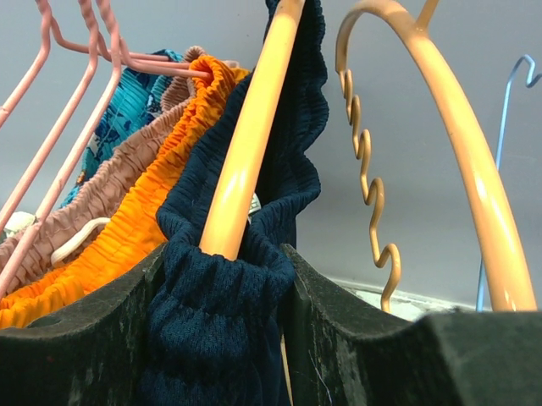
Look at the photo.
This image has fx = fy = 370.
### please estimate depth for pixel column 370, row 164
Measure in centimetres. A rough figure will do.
50 centimetres.

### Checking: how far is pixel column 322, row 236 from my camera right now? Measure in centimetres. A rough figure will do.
Around 60 centimetres.

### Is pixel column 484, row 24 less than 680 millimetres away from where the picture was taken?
yes

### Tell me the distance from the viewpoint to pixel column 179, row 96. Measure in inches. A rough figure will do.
11 inches, roughly.

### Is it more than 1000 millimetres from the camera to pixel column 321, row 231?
no

